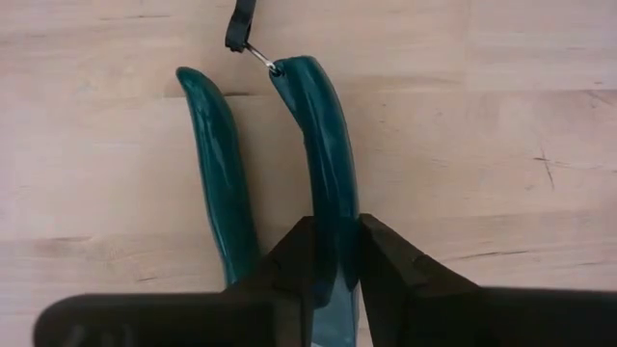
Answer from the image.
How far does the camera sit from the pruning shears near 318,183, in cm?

8.7 centimeters.

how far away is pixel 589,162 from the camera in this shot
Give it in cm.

12.0 centimeters.

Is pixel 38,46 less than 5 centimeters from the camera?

No.

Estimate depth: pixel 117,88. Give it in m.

0.098 meters.

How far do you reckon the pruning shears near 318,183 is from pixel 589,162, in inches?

4.4 inches.

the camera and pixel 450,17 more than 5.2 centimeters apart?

Yes.

